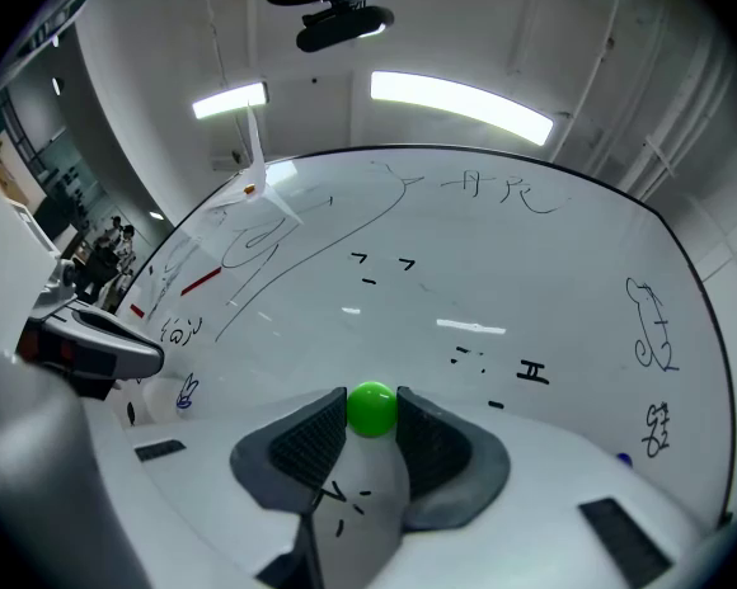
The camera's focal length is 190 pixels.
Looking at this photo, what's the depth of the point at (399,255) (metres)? 0.170m
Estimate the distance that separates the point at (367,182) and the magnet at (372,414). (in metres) 0.292m
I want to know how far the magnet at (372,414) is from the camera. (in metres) 0.106m
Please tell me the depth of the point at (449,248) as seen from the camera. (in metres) 0.164m
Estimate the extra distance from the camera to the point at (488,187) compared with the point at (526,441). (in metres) 0.138m
